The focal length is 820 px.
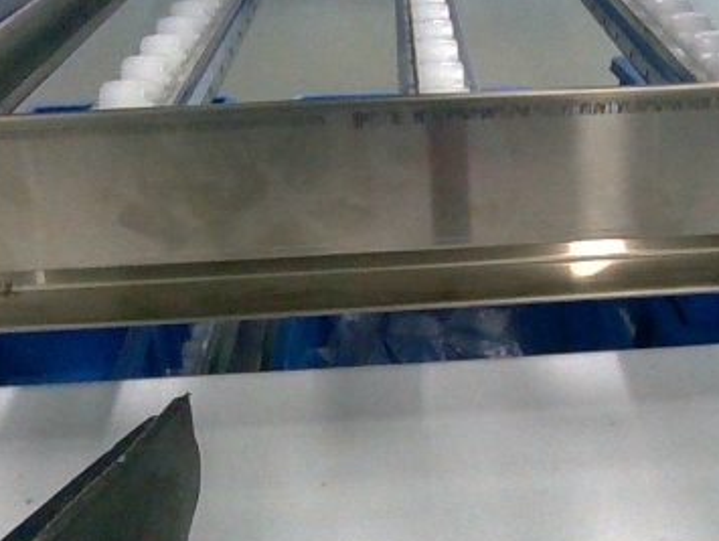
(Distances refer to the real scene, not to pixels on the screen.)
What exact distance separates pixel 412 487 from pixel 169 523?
0.294 meters

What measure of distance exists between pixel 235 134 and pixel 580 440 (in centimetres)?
21.6

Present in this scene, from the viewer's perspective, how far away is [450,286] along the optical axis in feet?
1.130

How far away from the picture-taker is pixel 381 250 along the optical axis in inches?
12.98

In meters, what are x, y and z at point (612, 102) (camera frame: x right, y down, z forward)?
(0.091, -0.061, 0.289)

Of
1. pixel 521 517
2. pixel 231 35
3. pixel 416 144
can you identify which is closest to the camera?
pixel 416 144

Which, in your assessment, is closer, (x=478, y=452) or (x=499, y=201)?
(x=499, y=201)

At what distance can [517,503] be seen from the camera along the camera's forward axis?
0.364m

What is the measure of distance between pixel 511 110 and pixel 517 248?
0.063m

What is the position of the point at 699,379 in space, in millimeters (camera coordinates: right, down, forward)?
(175, 57, 409)

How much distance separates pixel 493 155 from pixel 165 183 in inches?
4.78

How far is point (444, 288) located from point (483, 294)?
0.019 meters

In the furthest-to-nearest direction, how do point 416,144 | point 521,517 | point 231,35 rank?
point 231,35, point 521,517, point 416,144

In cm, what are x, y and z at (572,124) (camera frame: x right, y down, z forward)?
(7.8, -5.4, 29.5)

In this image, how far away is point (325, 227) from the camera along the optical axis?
12.75 inches

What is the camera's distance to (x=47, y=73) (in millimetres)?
467

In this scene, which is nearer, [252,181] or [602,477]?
[252,181]

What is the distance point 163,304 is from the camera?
35.0cm

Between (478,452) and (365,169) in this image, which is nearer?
(365,169)

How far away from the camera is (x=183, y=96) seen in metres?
0.426

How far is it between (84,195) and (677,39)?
0.319 metres

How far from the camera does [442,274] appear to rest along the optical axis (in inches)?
13.49

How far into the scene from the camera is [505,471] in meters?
0.378
